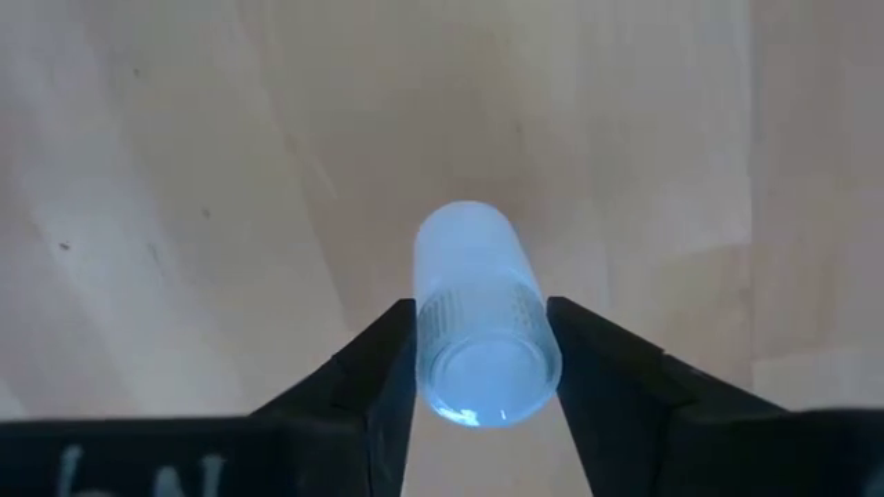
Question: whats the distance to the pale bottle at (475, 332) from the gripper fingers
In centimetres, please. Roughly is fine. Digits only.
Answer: 2

